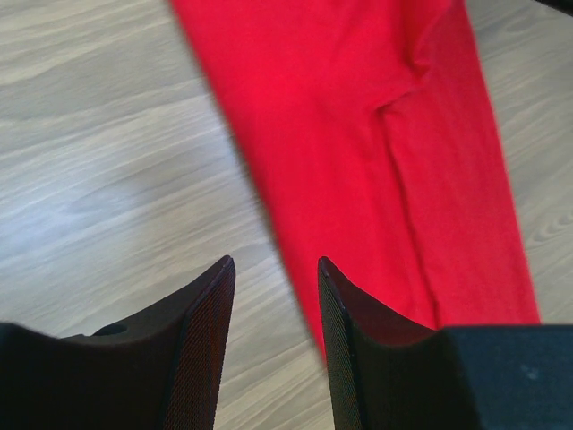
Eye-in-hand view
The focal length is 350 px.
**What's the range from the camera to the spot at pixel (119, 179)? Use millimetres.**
Approximately 229 mm.

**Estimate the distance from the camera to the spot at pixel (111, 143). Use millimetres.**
Maybe 226 mm.

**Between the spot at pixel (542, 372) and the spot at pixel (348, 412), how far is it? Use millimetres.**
46 mm

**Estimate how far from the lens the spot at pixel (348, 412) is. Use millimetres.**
The depth is 68 mm.

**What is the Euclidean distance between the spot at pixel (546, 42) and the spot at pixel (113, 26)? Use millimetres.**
Roughly 401 mm in a straight line.

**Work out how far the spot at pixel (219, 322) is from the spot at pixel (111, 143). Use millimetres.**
Just about 169 mm.

